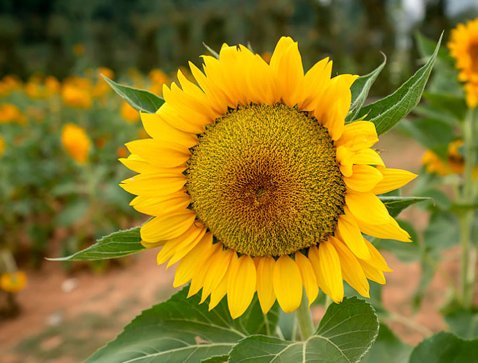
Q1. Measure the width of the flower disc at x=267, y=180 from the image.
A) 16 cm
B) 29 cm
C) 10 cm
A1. C

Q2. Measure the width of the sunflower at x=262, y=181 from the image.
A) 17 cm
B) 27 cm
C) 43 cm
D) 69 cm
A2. A

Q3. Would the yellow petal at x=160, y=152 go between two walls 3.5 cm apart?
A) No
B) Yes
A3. B

